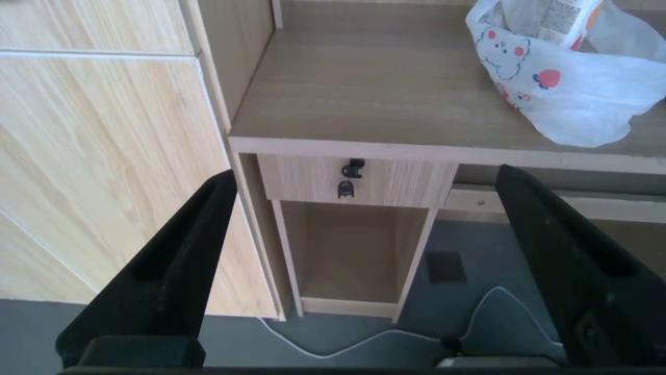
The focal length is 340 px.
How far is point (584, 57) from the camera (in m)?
0.40
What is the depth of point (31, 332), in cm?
99.2
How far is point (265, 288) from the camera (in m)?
0.80
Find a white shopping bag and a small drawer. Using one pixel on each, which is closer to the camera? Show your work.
White shopping bag: at (579, 92), depth ≈ 40.8 cm
Small drawer: at (399, 182), depth ≈ 52.1 cm
Compare the depths: 40.8 < 52.1
Closer: white shopping bag
